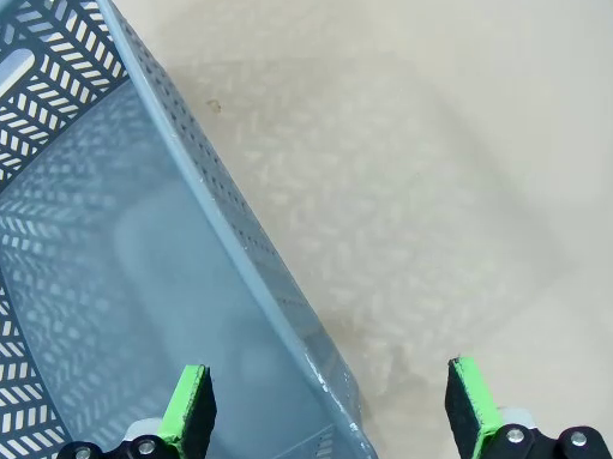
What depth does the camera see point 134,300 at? 26.5 cm
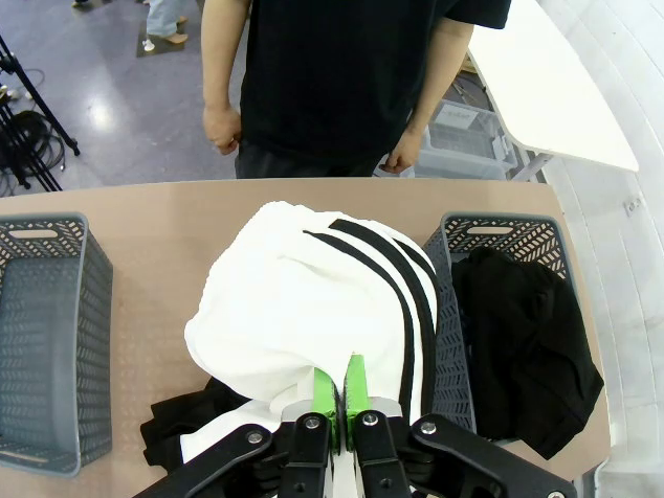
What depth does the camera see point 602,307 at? 152.0 cm
